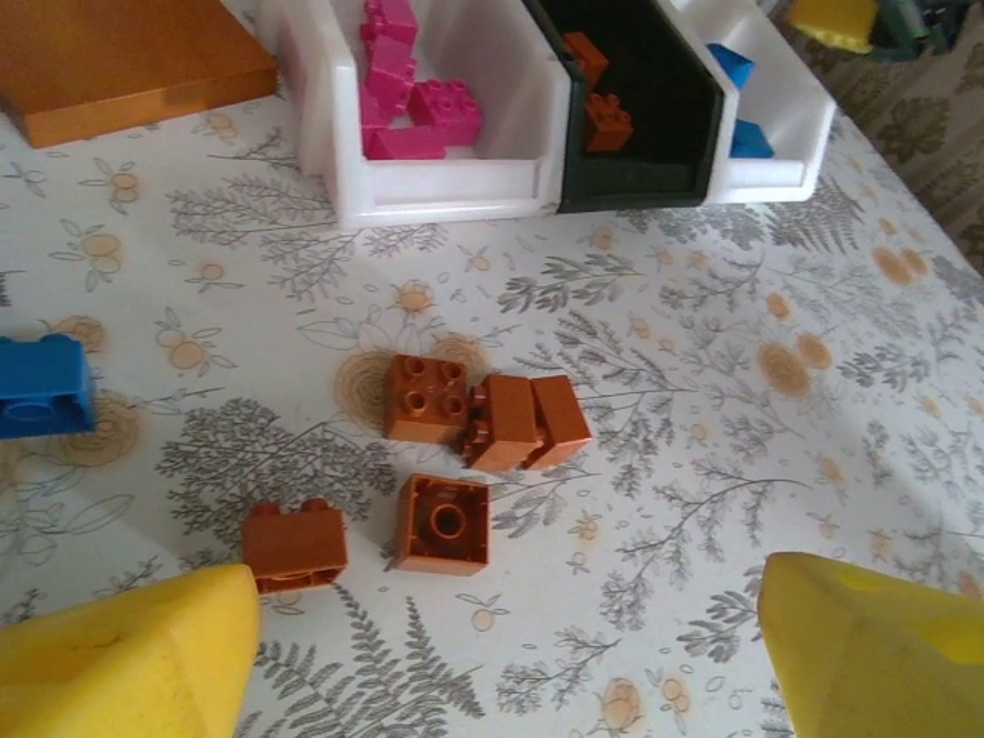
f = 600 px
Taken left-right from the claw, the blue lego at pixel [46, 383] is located 142 millimetres to the left.
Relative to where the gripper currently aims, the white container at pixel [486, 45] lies 9 millimetres to the left and 90 millimetres up.
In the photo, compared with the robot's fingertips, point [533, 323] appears higher.
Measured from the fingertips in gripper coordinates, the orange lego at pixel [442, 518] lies 23 millimetres to the left, 77 millimetres down and 109 millimetres forward.
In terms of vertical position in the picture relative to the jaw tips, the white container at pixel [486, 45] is further up.
